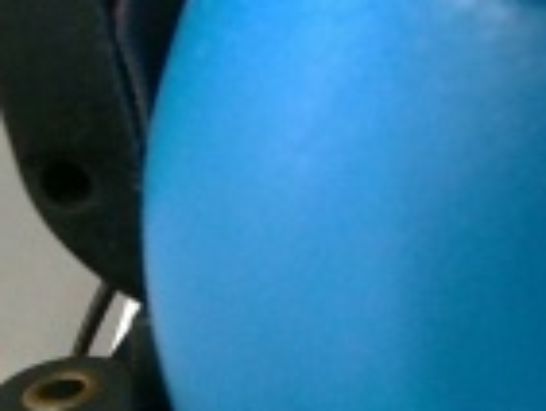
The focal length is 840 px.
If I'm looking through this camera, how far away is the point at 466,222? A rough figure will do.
5 cm.
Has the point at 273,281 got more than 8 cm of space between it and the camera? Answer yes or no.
No.
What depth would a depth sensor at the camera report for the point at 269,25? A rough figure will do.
6 cm.
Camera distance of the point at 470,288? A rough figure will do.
5 cm.
